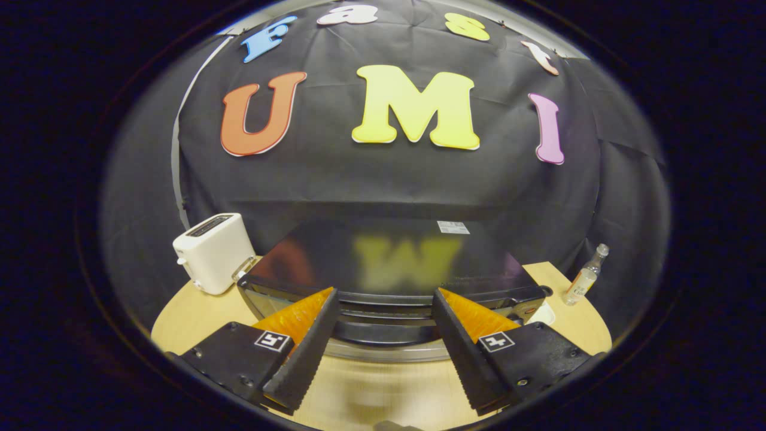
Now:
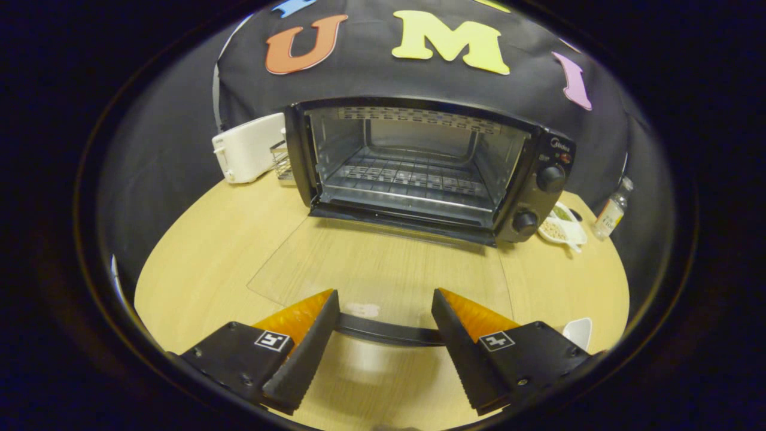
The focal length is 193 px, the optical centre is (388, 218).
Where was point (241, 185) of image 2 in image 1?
[212, 295]
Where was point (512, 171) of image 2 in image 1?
hidden
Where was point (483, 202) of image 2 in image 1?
hidden
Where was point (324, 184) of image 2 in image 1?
hidden
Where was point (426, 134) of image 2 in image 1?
hidden
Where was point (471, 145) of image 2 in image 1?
hidden
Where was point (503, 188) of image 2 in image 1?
hidden
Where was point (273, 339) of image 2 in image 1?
on the gripper
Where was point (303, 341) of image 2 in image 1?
on the gripper
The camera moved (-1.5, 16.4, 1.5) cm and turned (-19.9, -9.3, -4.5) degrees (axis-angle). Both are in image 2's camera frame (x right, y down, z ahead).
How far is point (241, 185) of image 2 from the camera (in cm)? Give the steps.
In image 1: (212, 295)
Lens distortion: too large to triangulate
Estimated depth ~ 39.2 cm
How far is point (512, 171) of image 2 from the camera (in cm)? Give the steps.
In image 1: hidden, so can't triangulate
Estimated depth ~ 18.5 cm
